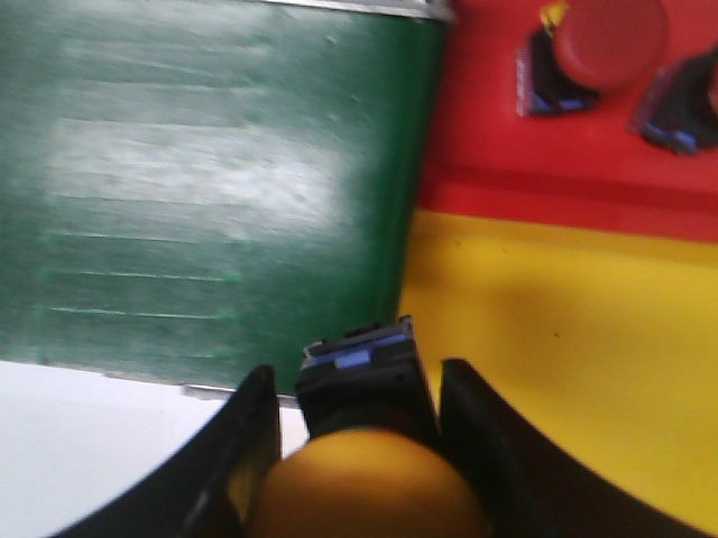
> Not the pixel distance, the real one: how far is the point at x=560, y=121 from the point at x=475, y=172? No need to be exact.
4 centimetres.
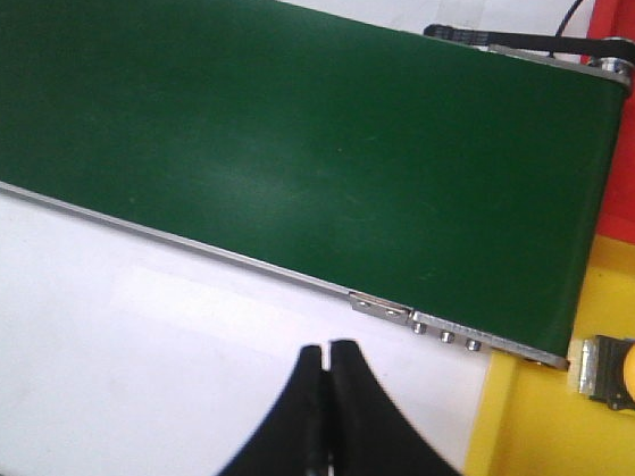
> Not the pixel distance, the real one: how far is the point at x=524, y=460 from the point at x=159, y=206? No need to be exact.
25 centimetres.
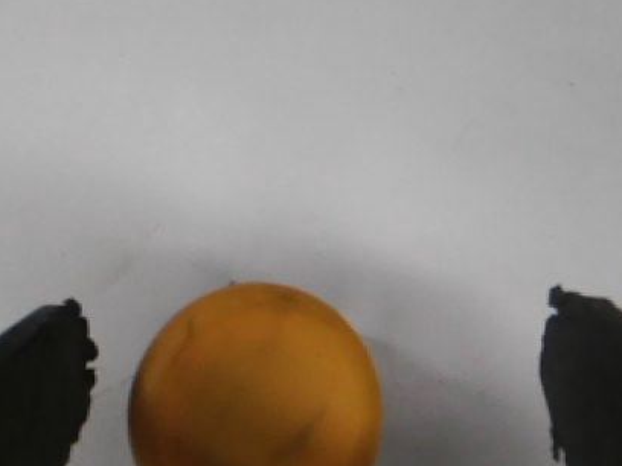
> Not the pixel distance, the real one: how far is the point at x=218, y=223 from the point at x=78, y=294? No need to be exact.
4 centimetres.
